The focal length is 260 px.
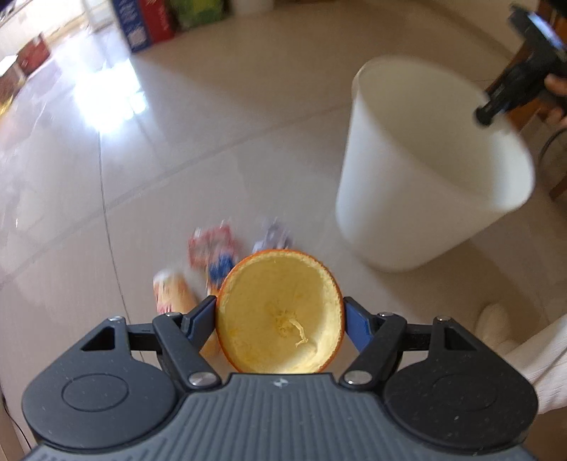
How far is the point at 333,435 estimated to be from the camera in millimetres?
43

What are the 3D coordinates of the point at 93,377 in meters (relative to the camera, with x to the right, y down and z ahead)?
(-0.051, 0.037, 0.052)

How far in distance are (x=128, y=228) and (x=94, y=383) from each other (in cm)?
51.5

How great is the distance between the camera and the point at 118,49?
86.9cm

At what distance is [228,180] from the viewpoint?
0.522 meters

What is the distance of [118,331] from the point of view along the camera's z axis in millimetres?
79

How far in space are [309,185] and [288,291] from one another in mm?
400

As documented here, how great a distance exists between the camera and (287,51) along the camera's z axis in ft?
2.383

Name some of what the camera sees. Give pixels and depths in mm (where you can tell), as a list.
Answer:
- red wrapper (209,243): 451 mm
- yellow cup (174,292): 369 mm
- white bin (425,170)
- blue carton (218,271): 398 mm

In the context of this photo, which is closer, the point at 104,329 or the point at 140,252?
the point at 104,329

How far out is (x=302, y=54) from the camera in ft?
2.355

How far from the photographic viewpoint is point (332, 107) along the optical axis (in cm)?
60.7

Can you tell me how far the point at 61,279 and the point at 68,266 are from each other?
3.6 centimetres

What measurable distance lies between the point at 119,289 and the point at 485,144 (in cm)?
65.3

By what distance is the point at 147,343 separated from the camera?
88mm

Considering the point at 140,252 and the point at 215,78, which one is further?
the point at 215,78

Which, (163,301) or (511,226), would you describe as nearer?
(163,301)

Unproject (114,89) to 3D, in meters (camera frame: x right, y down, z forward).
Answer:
(-0.593, -0.533, 0.707)
